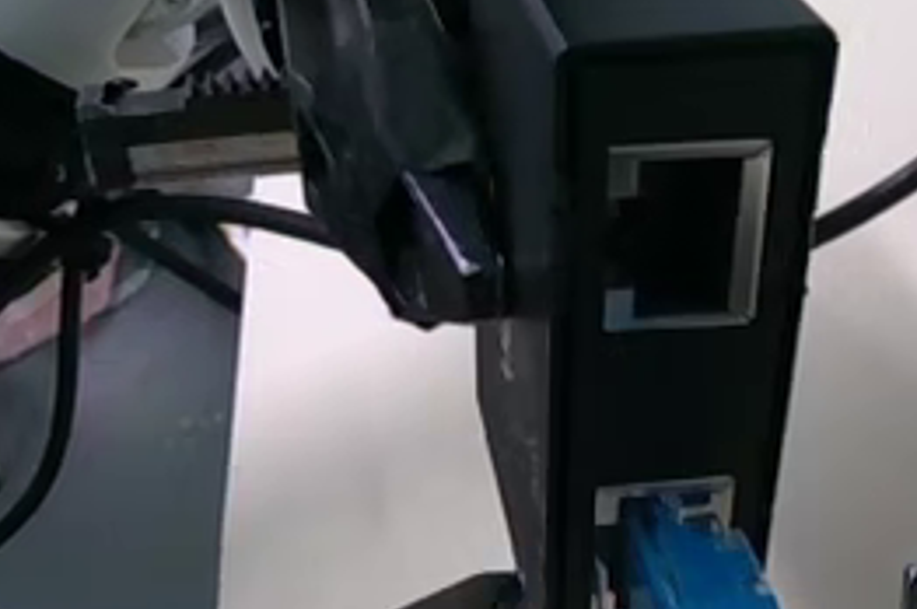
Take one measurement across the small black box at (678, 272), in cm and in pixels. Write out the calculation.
True size ≈ 2.4 cm
Endpoints: (512, 277), (802, 270)
Size in pixels = √((802 - 512)² + (277 - 270)²) = 290 px
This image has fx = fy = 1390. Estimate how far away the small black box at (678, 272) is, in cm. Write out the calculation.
Depth = focal length · true size / size in pixels = 1390 · 2.4 / 290 = 11.5 cm
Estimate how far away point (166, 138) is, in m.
0.177
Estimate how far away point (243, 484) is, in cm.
38.7
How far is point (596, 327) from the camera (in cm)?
10.7
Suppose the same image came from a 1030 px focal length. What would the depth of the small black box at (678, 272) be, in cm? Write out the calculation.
Depth = focal length · true size / size in pixels = 1030 · 2.4 / 290 = 8.5 cm
